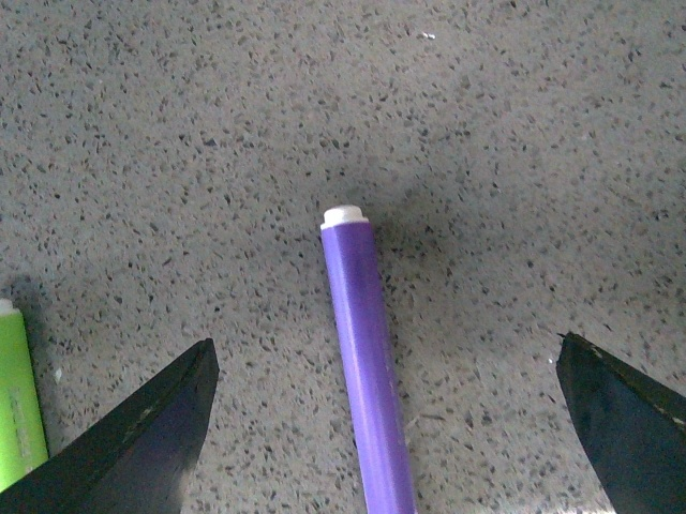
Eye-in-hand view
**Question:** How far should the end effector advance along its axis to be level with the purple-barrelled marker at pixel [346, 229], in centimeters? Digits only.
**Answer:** 4

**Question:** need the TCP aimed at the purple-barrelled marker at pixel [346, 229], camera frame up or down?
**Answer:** up

